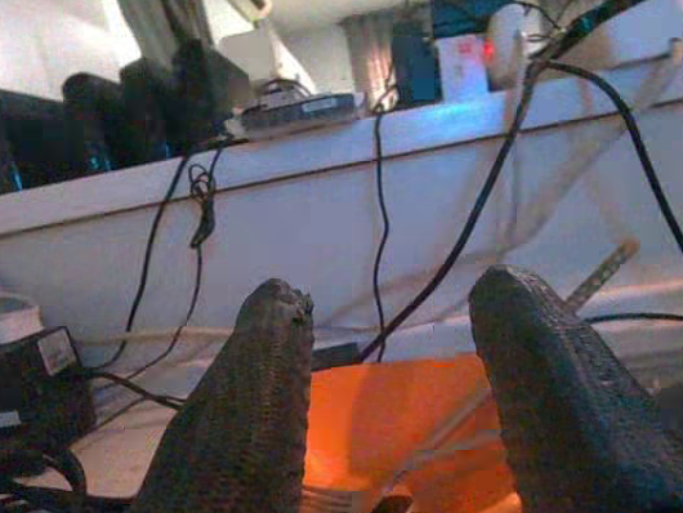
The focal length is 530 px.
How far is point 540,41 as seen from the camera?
1.603 ft

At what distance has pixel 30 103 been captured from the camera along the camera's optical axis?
0.578m

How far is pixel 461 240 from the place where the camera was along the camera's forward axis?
411 mm

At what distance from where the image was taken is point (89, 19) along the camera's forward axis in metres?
1.077

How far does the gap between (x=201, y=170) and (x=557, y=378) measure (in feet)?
1.465

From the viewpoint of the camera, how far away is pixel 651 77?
0.413 m

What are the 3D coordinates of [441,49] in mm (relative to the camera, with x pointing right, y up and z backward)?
(99, 203, -511)

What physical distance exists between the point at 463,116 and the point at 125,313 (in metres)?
0.376

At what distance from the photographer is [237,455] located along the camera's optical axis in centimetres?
6.3

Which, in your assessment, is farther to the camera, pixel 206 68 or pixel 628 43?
pixel 206 68

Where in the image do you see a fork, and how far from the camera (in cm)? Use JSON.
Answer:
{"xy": [352, 496], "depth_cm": 29.8}

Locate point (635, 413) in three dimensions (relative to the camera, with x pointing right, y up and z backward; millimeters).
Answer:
(35, -18, -59)

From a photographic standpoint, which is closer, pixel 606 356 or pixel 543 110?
pixel 606 356

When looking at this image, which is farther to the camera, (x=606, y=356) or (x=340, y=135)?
(x=340, y=135)

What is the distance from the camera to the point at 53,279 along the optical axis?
0.534m

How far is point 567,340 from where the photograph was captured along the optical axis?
7.0cm

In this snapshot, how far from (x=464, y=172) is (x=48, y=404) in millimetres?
420

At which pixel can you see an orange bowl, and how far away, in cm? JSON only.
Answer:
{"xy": [392, 419], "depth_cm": 35.3}

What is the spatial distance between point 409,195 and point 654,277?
23.9 cm
